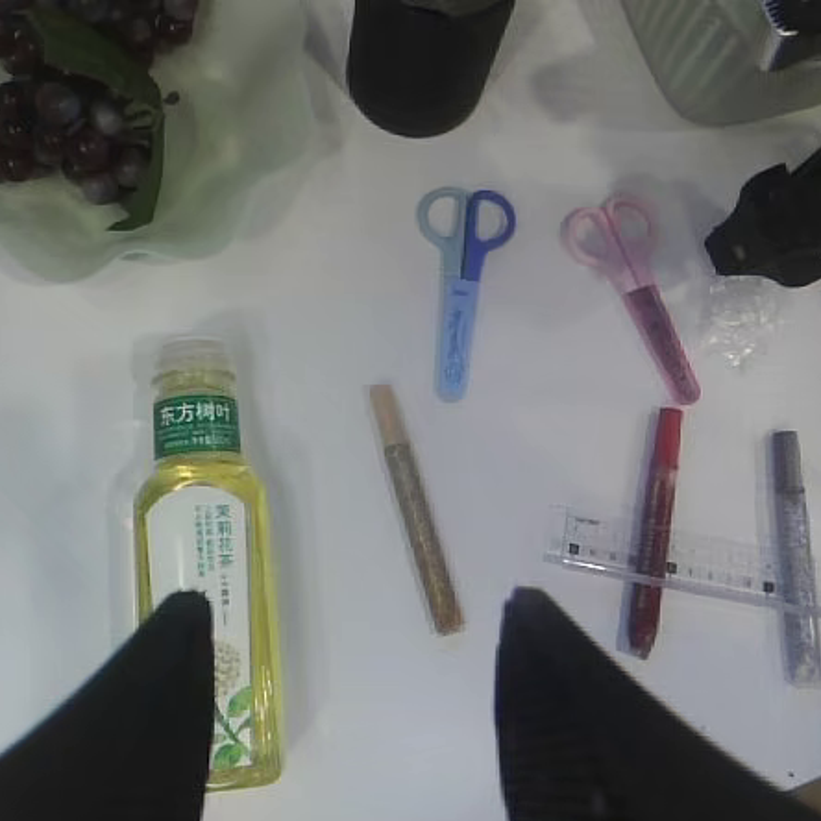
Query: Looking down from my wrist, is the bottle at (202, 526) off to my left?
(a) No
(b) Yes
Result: b
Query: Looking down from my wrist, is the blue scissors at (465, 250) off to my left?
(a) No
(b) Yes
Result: a
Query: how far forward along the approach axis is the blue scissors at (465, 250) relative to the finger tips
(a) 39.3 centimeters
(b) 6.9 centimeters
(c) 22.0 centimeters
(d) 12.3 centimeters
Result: a
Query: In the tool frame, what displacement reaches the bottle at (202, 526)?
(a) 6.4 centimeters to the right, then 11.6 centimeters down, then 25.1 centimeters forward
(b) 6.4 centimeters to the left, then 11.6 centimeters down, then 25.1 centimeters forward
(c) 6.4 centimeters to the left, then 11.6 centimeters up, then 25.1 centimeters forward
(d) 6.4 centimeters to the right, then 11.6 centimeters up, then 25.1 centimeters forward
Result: b
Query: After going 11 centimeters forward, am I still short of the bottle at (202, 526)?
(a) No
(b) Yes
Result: b
